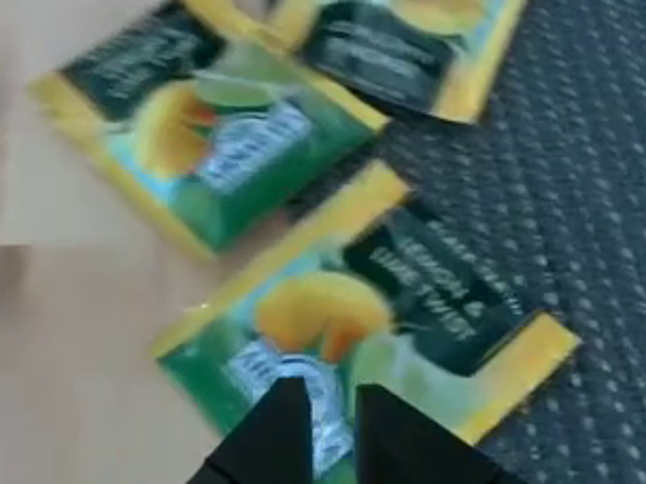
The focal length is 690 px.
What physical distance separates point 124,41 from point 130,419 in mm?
110

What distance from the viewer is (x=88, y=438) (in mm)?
147

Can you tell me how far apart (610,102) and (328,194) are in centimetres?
8.8

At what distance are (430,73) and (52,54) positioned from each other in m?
0.109

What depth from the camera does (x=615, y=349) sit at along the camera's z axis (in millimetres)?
166

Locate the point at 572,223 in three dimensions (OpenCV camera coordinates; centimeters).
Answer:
(6.4, -0.4, 18.2)

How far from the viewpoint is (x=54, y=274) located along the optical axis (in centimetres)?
16.5

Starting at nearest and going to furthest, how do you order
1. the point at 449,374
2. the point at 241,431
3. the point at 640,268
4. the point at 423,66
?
the point at 241,431 → the point at 449,374 → the point at 640,268 → the point at 423,66

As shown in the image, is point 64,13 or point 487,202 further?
point 64,13

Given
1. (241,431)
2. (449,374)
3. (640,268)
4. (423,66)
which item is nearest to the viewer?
(241,431)

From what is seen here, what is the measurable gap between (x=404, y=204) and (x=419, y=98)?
0.036 meters

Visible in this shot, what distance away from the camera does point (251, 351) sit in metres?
0.154

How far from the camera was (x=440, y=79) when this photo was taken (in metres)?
0.198

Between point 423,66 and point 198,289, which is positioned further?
point 423,66

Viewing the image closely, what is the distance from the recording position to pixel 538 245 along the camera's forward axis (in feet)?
0.583

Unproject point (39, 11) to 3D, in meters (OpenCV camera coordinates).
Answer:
(-0.086, -0.070, 0.207)

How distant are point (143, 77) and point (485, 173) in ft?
0.319

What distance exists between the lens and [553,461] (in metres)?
0.151

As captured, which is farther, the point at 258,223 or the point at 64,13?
the point at 64,13

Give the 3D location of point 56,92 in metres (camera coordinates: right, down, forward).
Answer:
(-0.075, -0.042, 0.190)

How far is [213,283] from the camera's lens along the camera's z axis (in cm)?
16.7

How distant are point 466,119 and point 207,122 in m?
0.070

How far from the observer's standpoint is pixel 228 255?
0.169 m
